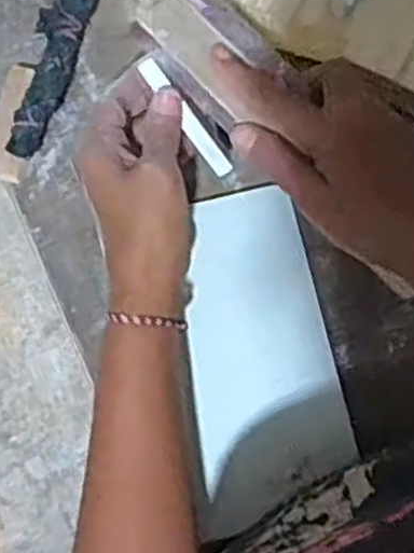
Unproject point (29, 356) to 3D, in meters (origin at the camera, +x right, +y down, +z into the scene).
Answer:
(-0.118, 0.052, 0.547)

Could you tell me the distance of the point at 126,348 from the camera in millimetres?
403

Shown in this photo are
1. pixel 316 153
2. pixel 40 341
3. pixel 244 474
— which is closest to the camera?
pixel 316 153

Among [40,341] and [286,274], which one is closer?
[286,274]

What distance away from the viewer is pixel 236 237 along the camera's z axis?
47.9 centimetres

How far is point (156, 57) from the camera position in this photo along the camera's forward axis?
0.408 meters

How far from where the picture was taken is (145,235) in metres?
0.400

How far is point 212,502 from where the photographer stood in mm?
467

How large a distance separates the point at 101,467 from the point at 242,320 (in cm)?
12.7

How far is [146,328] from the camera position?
40.4 cm

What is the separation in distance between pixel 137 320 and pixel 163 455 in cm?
6.5

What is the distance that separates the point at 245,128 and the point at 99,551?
0.690 feet

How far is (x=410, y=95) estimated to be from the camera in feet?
1.610

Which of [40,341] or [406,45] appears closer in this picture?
[406,45]

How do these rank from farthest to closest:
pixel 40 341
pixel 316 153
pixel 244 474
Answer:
pixel 40 341
pixel 244 474
pixel 316 153

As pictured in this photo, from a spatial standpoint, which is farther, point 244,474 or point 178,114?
point 244,474

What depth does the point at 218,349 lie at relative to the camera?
480 millimetres

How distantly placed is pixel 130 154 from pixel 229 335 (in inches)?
5.08

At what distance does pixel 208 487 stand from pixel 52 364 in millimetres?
142

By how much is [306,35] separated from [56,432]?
0.995 ft

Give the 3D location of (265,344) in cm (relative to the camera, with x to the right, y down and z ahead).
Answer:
(3.5, 4.0, 47.8)

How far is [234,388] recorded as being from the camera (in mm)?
477

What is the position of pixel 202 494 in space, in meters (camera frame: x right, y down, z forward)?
(-0.002, 0.122, 0.471)
